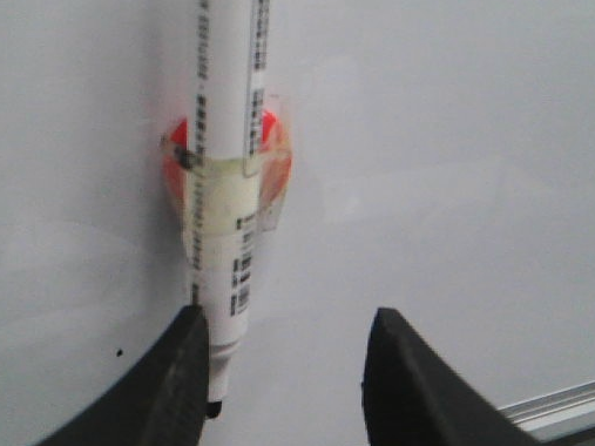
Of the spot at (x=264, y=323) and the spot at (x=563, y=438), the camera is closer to the spot at (x=264, y=323).
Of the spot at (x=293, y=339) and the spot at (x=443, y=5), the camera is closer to the spot at (x=443, y=5).
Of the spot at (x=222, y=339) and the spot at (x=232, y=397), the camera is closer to the spot at (x=222, y=339).
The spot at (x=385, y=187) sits 158 millimeters from the camera.
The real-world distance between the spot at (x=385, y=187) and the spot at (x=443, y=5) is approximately 49 millimeters.
